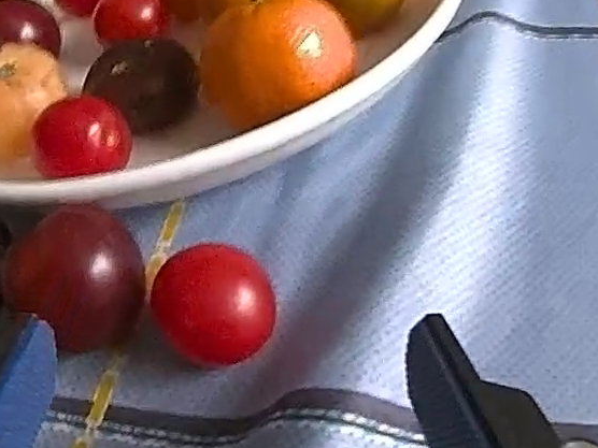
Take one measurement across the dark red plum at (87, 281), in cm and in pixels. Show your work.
Actual size ≈ 3.8 cm
Endpoints: (29, 230), (136, 324)
Apparent size = √((136 − 29)² + (324 − 230)²) = 142 px
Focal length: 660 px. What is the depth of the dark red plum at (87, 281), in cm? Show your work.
Depth = focal length × actual size ÷ apparent size = 660 × 3.8 ÷ 142 = 17.7 cm
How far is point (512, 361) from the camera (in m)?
0.15
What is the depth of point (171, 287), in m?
0.16
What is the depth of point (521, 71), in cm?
22.5
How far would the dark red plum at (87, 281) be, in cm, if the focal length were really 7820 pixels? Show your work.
Depth = focal length × actual size ÷ apparent size = 7820 × 3.8 ÷ 142 = 209.3 cm
